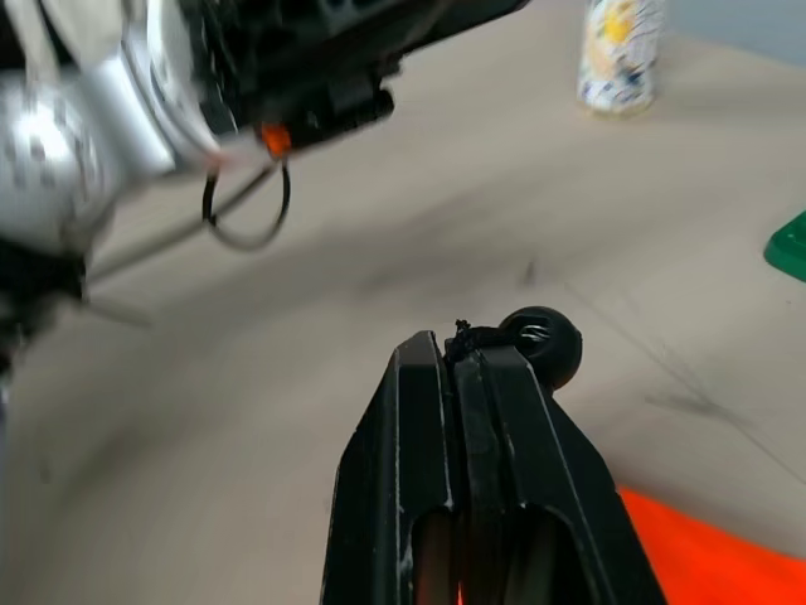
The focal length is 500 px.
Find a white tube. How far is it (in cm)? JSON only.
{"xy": [622, 28], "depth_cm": 42.0}
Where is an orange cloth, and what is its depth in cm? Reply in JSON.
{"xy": [703, 566], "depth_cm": 21.7}
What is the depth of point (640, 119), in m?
0.48
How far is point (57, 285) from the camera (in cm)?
23.7
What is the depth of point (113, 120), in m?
0.20
